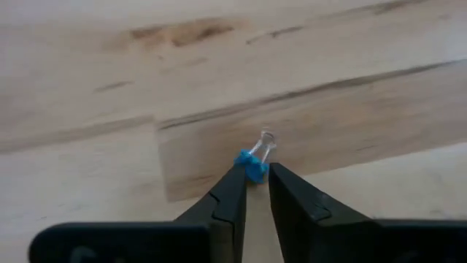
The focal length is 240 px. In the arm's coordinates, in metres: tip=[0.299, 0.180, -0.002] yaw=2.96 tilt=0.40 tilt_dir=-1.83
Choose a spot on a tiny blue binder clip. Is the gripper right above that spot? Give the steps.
Tiny blue binder clip: pixel (252, 164)
Where the gripper would land: (259, 171)
Offset right in the picture ≈ -0.004 m
Offset up in the picture ≈ 0.003 m
Picture right, in the arm's axes = (cos(yaw), sin(yaw)) = (cos(2.96), sin(2.96)) = (-0.984, 0.181)
Picture up, in the arm's axes = (-sin(yaw), cos(yaw)) = (-0.181, -0.984)
Move = offset right × picture right + offset up × picture up = -0.004 × (-0.984, 0.181) + 0.003 × (-0.181, -0.984) = (0.003, -0.004) m
Target = tip + move = (0.299, 0.180) + (0.003, -0.004) = (0.302, 0.176) m
Distance to move = √(0.003² + (-0.004)²) = 0.005 m
Lined up (within 0.02 m)? 0.005 < 0.02, so yes
